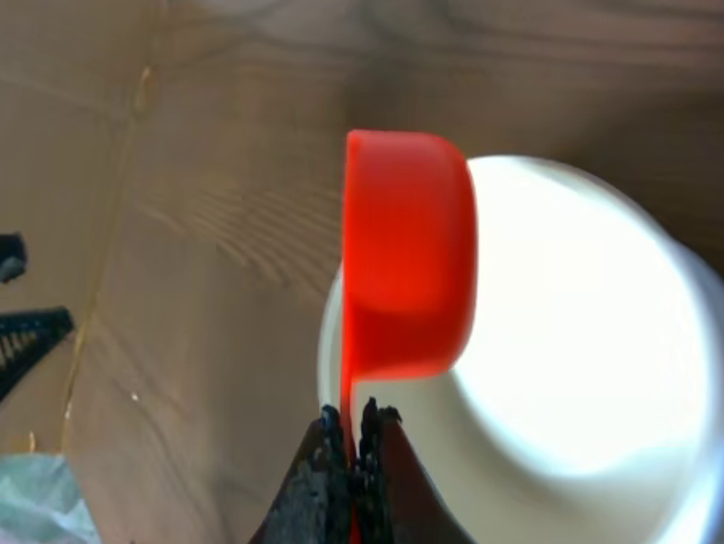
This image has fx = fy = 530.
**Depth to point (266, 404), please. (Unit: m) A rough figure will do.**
0.47

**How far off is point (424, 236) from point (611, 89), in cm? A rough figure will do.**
24

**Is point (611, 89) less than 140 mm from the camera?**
No.

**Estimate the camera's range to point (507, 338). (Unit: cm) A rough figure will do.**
26

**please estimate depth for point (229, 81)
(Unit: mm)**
613

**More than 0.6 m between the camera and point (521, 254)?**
No.

